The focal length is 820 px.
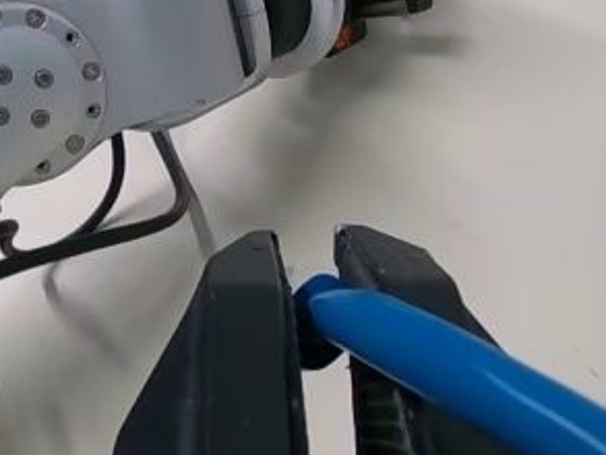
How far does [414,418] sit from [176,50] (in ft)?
0.68

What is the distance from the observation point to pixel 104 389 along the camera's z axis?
27.5cm

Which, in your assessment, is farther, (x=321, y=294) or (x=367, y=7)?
(x=367, y=7)

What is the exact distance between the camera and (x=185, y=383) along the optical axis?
68 millimetres

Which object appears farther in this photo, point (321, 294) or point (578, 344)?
point (578, 344)

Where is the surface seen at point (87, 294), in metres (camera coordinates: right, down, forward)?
(-0.083, 0.026, 0.312)

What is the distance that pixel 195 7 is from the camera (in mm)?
252

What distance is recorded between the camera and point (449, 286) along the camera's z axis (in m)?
0.08

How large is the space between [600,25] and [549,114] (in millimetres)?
46

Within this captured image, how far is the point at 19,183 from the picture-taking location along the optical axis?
0.817 ft

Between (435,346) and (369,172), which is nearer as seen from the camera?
(435,346)

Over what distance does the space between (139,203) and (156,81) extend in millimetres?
93

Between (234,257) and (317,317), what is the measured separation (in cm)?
1.1

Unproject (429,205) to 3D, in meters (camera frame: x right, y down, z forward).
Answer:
(0.041, -0.007, 0.277)

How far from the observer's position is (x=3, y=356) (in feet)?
1.01

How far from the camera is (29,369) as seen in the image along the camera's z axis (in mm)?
297

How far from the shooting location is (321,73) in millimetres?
352

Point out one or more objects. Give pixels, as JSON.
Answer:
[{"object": "blue cable", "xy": [547, 441]}]
